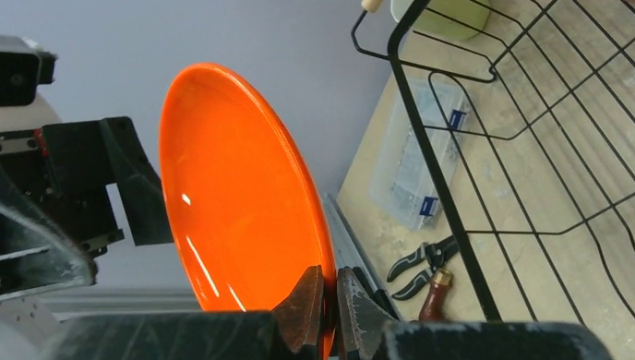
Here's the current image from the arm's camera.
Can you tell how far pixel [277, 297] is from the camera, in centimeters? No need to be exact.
19 cm.
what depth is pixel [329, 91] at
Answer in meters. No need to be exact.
0.71 m.
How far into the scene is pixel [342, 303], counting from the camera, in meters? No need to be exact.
0.10 m.
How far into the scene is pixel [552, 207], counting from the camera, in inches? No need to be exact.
16 in.
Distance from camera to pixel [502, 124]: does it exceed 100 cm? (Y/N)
N.
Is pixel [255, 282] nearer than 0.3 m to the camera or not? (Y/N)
Y.
